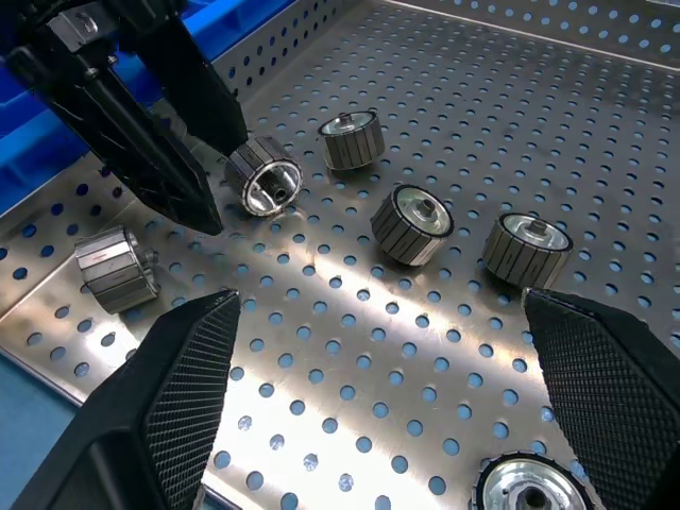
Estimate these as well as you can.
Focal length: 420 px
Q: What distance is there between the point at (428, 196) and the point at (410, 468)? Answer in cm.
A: 13 centimeters
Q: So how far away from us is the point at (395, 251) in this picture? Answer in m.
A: 0.21 meters
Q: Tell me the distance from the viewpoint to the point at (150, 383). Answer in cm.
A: 6 centimeters
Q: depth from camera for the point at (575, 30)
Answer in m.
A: 0.36 meters
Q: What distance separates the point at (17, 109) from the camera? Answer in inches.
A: 9 inches
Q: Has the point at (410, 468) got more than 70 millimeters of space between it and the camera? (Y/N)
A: Y
